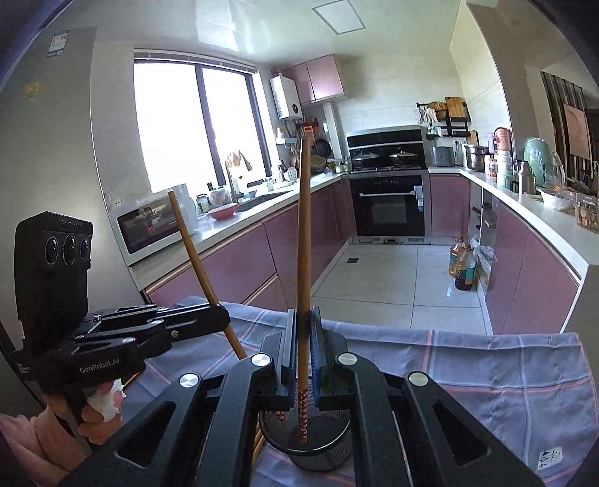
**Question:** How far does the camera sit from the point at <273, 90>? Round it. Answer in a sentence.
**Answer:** The depth is 2.0 m.

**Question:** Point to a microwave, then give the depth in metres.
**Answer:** <146, 229>, 0.8 m

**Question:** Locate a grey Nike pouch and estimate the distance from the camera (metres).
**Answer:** I don't see a grey Nike pouch.

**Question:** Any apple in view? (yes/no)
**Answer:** no

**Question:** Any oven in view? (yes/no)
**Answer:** yes

